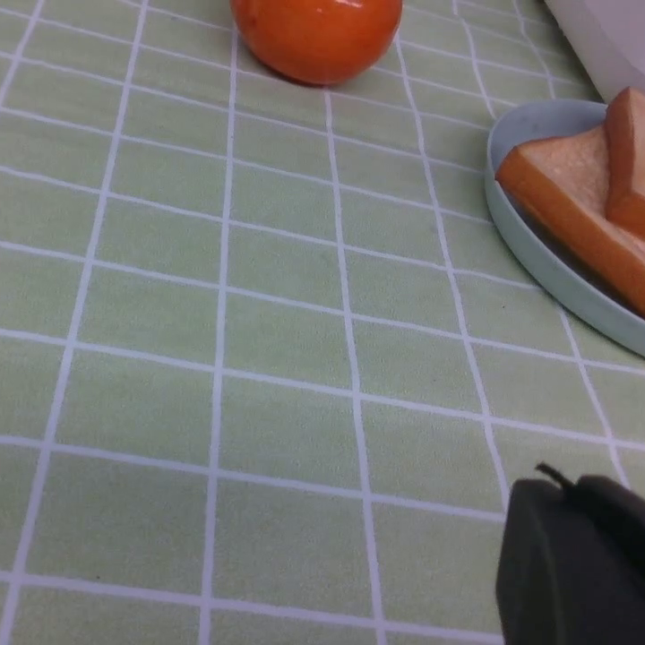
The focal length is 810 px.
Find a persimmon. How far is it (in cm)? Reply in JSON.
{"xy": [316, 38], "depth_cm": 36.7}
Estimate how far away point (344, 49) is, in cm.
37.2
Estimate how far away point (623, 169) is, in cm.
34.4
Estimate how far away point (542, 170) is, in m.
0.337
